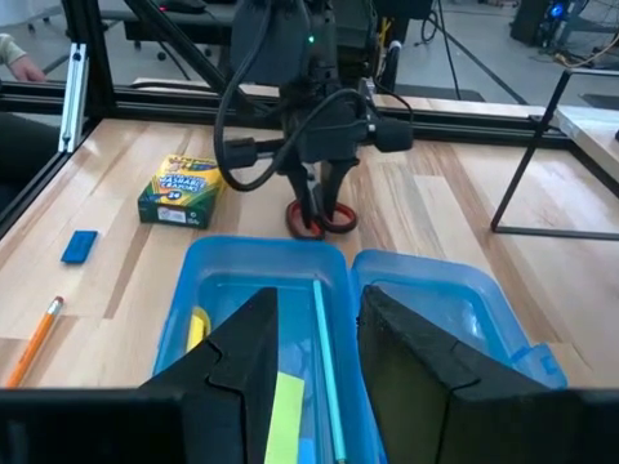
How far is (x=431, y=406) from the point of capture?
2.53 inches

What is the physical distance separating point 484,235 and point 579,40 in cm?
453.0

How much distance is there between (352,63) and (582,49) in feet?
14.12

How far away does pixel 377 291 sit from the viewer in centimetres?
10.0

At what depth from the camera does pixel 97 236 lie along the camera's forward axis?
16.19 inches

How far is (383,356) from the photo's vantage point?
0.08m

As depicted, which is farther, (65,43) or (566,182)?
(65,43)

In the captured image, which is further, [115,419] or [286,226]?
[286,226]

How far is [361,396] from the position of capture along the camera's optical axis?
297 millimetres

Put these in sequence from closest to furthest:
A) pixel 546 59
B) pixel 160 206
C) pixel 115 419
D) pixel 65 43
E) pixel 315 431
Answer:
1. pixel 115 419
2. pixel 315 431
3. pixel 160 206
4. pixel 65 43
5. pixel 546 59

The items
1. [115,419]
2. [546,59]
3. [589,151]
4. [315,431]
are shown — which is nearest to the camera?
[115,419]

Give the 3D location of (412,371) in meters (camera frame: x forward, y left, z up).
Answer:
(0.070, -0.017, -0.023)

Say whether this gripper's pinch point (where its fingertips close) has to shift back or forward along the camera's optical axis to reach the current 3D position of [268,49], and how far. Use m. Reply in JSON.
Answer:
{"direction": "forward", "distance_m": 0.192}

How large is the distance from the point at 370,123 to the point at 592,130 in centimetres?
18.3

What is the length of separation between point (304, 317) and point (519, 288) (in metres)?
0.22

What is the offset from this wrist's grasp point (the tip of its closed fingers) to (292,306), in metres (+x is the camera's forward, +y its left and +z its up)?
(0.259, 0.019, -0.047)

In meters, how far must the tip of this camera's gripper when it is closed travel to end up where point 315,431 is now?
0.21

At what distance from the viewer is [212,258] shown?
362mm

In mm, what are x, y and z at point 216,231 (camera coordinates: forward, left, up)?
(438, 100, 1)

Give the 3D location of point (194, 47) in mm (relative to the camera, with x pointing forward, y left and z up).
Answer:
(572, 163, 261)

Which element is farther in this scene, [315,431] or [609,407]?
[315,431]

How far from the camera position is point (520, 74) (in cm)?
345.6

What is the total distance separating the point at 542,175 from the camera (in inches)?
23.86

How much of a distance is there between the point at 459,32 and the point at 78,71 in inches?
181.70

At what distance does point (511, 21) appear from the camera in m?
4.85

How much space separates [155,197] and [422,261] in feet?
0.91

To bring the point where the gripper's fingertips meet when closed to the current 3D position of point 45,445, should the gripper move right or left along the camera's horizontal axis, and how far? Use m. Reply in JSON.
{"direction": "left", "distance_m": 0.024}
